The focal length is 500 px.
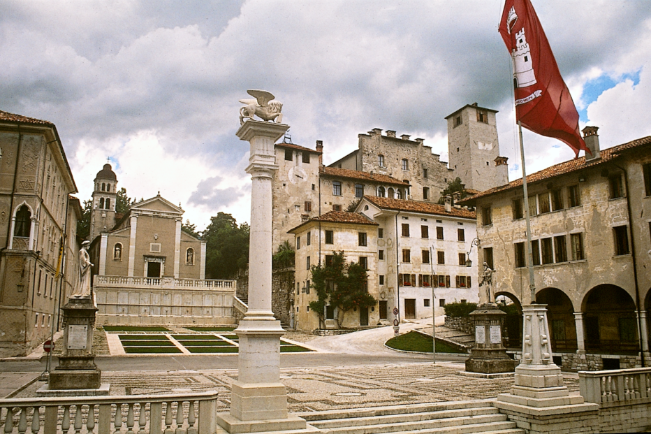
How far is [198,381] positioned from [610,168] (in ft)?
75.2

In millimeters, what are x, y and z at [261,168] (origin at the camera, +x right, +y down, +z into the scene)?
(-1265, -954, 9938)

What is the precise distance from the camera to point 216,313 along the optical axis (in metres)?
48.2

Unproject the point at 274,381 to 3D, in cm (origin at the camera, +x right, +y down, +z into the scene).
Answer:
(-92, 298, 910)

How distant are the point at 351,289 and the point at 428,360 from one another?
57.4 feet

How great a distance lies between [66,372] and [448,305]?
30741 millimetres

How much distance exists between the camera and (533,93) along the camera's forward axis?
15.2 meters

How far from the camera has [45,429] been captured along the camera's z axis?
7152 millimetres

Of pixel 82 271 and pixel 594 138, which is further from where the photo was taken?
pixel 594 138

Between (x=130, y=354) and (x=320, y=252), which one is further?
(x=320, y=252)

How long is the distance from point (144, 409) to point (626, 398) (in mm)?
11693

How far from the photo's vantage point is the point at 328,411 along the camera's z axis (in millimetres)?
10625

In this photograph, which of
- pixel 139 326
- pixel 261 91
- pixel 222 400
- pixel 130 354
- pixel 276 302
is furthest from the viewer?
pixel 276 302

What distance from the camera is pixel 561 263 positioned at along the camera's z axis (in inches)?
1111

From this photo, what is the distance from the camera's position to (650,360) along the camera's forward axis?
76.9 ft

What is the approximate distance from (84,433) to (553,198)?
92.0ft

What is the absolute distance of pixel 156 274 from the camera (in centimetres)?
5453

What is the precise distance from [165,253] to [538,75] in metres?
47.6

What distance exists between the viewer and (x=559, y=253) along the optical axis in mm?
28594

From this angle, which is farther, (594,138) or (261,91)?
(594,138)

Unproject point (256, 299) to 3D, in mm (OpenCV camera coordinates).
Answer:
(-1298, 1555, 9469)

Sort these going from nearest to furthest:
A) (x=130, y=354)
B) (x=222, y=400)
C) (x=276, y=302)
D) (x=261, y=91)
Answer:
1. (x=261, y=91)
2. (x=222, y=400)
3. (x=130, y=354)
4. (x=276, y=302)

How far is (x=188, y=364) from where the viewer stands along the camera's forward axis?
75.4ft
